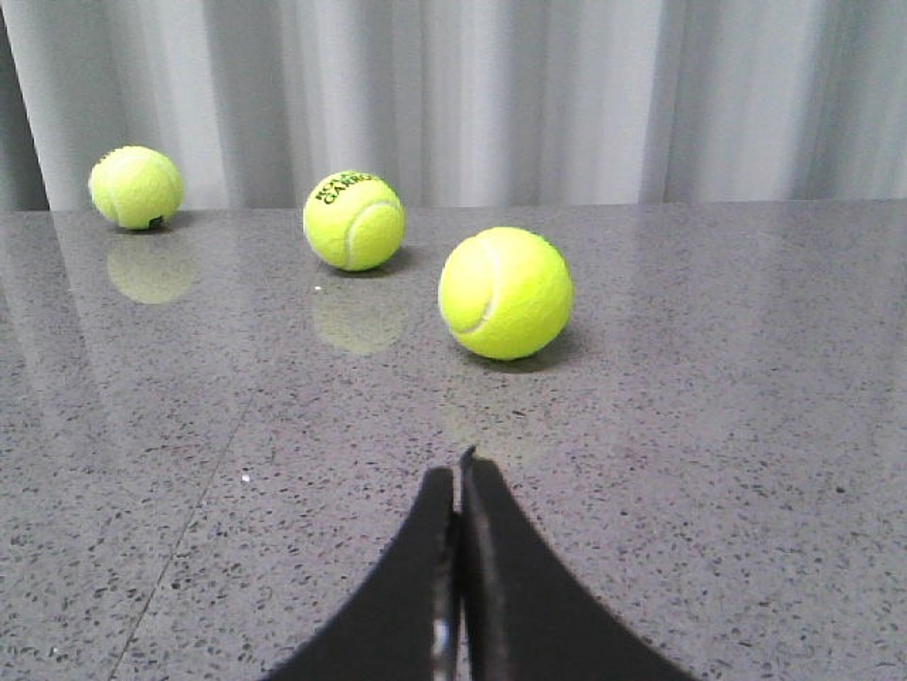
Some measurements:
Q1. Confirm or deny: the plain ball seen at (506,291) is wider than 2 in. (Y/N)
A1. Y

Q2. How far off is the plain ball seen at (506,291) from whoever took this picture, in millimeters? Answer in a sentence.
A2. The plain ball seen at (506,291) lies at roughly 322 mm from the camera.

